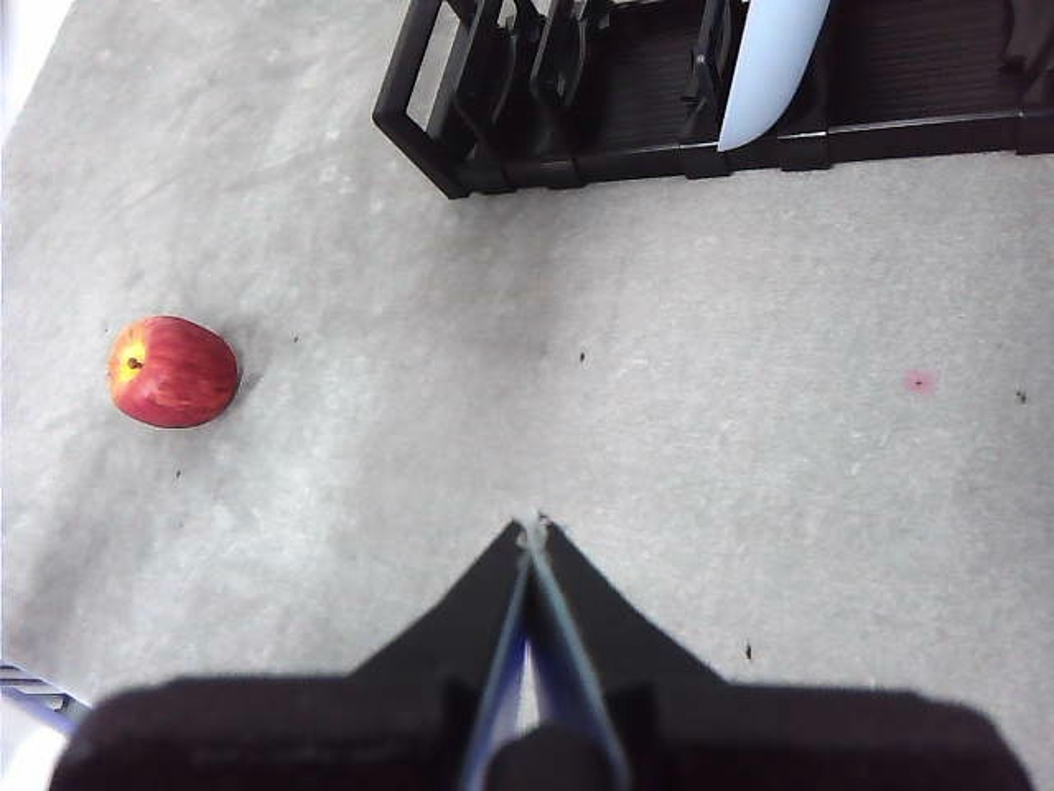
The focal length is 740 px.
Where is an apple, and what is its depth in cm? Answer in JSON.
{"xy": [173, 373], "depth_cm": 46.2}
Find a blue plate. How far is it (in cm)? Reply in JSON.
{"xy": [773, 68], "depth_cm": 27.4}
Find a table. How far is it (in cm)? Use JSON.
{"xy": [659, 429], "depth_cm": 36.1}
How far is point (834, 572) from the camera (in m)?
0.305
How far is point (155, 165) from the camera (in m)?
0.654
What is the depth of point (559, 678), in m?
0.098
